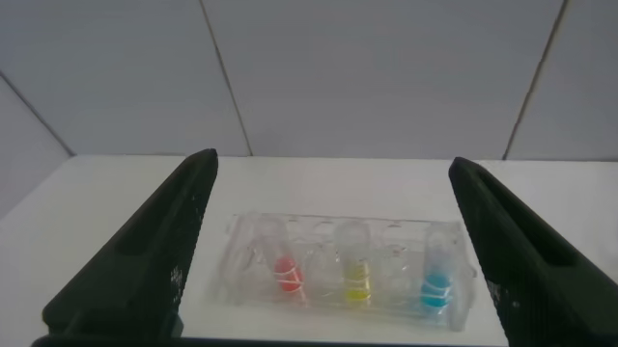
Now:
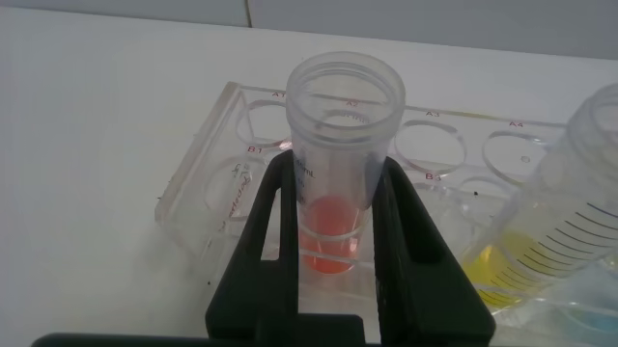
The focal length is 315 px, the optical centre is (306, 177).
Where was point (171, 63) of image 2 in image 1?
hidden
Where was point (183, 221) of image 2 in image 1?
[217, 279]
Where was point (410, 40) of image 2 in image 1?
[337, 161]
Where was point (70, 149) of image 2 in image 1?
hidden
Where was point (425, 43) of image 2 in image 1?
[345, 162]
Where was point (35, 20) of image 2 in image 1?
[120, 169]
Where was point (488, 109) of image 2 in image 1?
[375, 201]
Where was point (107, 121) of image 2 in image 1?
hidden
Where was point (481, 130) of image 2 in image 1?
[369, 215]
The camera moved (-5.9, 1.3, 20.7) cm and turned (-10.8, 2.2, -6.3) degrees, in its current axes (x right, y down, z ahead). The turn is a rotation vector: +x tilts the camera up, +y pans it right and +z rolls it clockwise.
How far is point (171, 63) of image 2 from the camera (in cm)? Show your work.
Same point in image 1: hidden, so can't triangulate
Estimated depth ≈ 28.6 cm
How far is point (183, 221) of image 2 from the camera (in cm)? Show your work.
Same point in image 1: (217, 279)
Lens distortion: small
Corrected for the turn = (217, 279) rotated by (10.8, -2.2, 6.3) degrees = (200, 207)
Disparity in x = 200 - 183 = 17 px
Pixels from centre = 200 - 306 = -106 px
Depth = (focal length * move right - pixels from centre * move ahead) / disparity = (315 * (-5.9) - (-106) * 20.7) / 17 = (-1858.5 - (-2194.2)) / 17 = 335.7 / 17 = 19.7 cm
